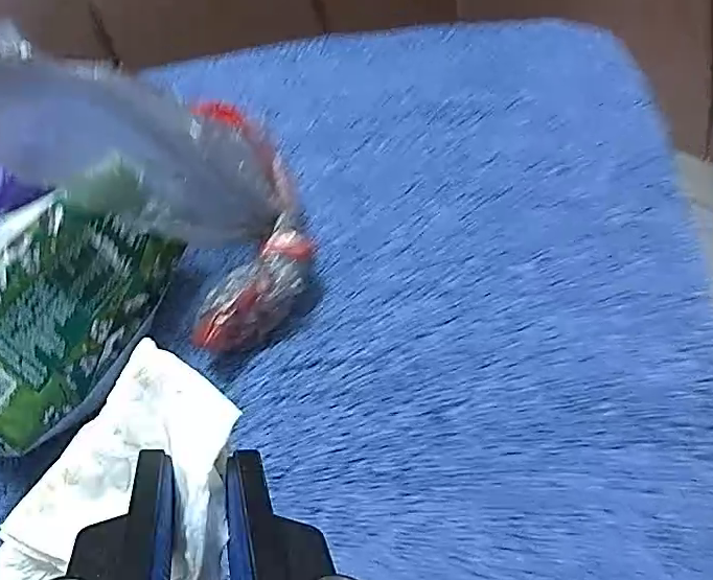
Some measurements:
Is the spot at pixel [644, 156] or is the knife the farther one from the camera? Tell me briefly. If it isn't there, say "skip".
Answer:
skip
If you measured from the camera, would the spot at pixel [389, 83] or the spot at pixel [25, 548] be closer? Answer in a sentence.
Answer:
Looking at the spot at pixel [389, 83] and the spot at pixel [25, 548], what sits nearer the lens is the spot at pixel [25, 548].
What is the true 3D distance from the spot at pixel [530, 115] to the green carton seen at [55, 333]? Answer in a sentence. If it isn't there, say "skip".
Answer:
In the real scene, the spot at pixel [530, 115] and the green carton seen at [55, 333] are separated by 24.1 centimeters, point to point.
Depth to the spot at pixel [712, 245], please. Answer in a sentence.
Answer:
The distance from the camera to the spot at pixel [712, 245] is 85.1 centimeters.
